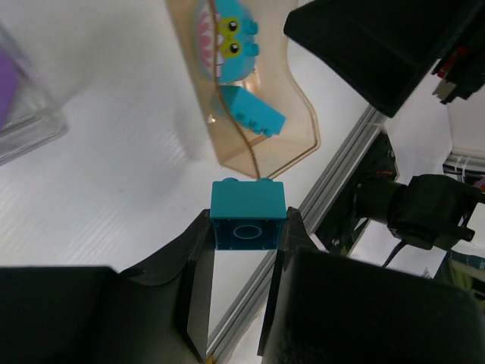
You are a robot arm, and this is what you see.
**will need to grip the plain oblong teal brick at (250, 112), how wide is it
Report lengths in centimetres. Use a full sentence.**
A gripper closing on the plain oblong teal brick at (250, 112) needs an opening of about 2.8 centimetres.

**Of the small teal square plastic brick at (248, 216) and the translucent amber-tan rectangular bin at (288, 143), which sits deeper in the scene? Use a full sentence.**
Comparing the translucent amber-tan rectangular bin at (288, 143) and the small teal square plastic brick at (248, 216), the more distant object is the translucent amber-tan rectangular bin.

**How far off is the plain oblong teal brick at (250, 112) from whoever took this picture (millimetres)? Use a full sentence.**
From where the picture was taken, the plain oblong teal brick at (250, 112) is about 262 millimetres away.

